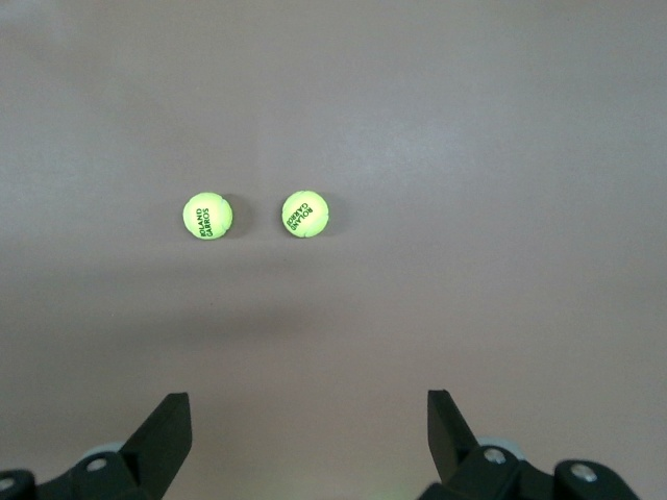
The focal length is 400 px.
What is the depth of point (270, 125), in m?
0.608
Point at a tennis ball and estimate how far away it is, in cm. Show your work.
Position in the image: (304, 208)
Edges: (282, 214), (327, 214)
Size in the image = 327 - 282 = 45 px
Real size ≈ 6.4 cm
Depth = focal length * real size / size in the image = 400 * 6.4 / 45 = 56.9 cm
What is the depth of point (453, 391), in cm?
67.5
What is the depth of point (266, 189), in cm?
62.2
